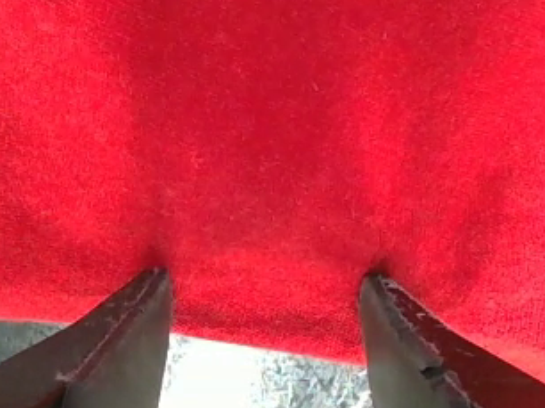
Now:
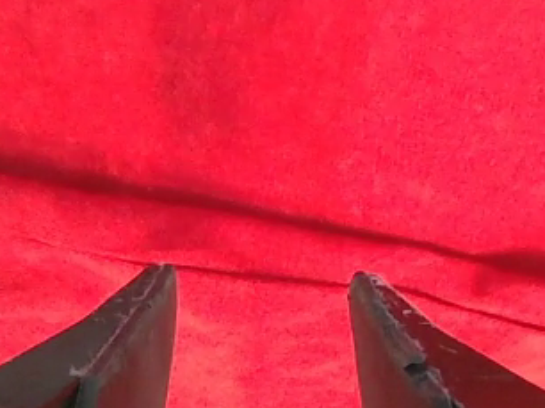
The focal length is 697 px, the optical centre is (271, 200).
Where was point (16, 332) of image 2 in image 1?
out of view
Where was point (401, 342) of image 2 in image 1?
on the gripper
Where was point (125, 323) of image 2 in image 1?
on the gripper
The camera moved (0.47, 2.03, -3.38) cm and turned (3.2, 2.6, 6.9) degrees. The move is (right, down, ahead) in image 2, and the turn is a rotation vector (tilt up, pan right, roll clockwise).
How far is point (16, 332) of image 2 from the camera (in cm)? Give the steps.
Match in image 1: out of view, so can't triangulate
Depth ≈ 18.6 cm
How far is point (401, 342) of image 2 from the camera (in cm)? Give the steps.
Match in image 1: it moves with the camera, so can't triangulate
Depth ≈ 10.3 cm
